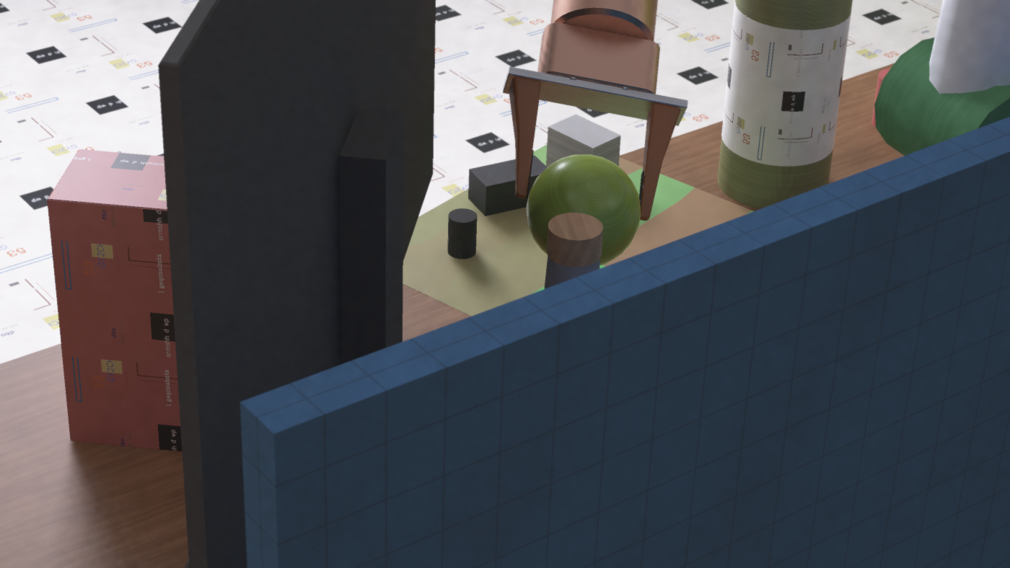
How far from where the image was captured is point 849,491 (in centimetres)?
83.4

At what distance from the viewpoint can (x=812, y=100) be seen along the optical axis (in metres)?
1.572

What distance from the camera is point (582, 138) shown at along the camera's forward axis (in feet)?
5.341

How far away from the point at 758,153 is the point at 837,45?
0.340ft

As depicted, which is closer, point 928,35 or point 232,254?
point 232,254

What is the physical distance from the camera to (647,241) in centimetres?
157.4

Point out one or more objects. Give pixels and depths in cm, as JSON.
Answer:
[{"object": "cap", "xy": [462, 233], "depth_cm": 153.1}]

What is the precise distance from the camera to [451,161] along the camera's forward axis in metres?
3.575

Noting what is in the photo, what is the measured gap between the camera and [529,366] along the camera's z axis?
0.681 m

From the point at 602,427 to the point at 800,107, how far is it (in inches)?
35.17

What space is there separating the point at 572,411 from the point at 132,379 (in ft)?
2.136

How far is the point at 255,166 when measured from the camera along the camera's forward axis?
2.956 feet

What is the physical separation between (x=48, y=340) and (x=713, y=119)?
4.289ft

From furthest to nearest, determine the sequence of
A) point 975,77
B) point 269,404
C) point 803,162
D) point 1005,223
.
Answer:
point 803,162 > point 975,77 > point 1005,223 > point 269,404

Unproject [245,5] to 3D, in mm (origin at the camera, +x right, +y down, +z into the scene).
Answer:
(-107, -115, 853)

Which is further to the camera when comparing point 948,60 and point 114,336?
point 948,60

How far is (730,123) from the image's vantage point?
1610 millimetres

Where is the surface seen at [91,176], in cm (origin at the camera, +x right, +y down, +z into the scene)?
(-25.2, -6.6, 126.6)
